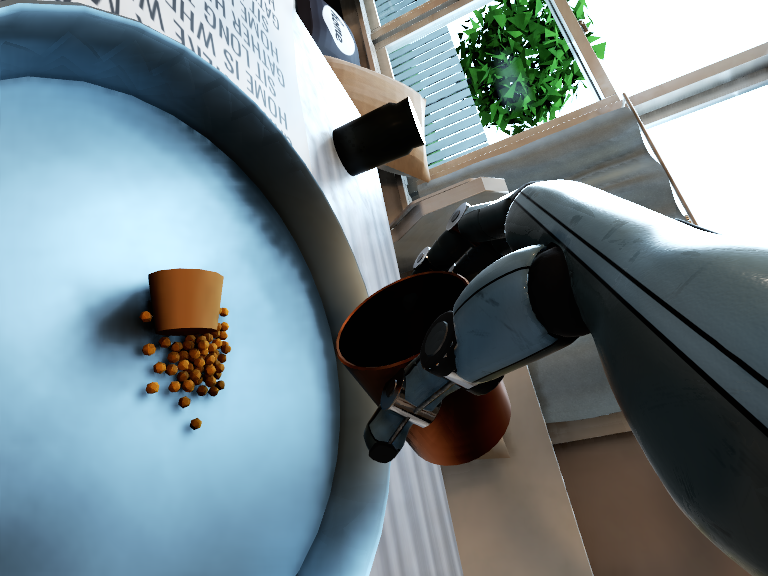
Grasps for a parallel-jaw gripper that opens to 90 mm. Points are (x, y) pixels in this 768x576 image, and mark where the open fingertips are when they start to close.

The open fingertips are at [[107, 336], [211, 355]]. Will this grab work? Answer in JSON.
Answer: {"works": false, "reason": "blocked"}

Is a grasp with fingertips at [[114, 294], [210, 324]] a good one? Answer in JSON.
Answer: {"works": true}

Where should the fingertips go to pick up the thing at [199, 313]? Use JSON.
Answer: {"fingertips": [[167, 373], [168, 254]]}

